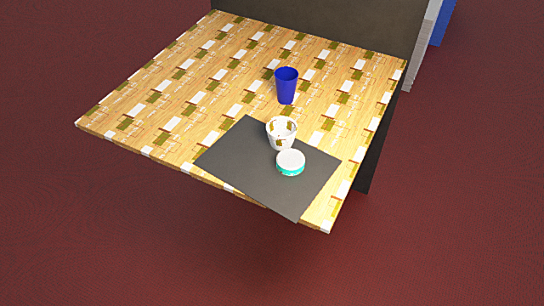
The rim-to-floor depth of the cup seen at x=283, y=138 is 68 mm.
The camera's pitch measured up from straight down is 42°.
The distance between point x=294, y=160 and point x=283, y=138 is 72 mm.
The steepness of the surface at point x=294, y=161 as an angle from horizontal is 0°.
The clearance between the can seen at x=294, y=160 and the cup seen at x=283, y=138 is 14 mm.
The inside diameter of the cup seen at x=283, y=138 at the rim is 88 mm.
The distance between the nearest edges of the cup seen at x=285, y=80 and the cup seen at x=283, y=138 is 129 mm.
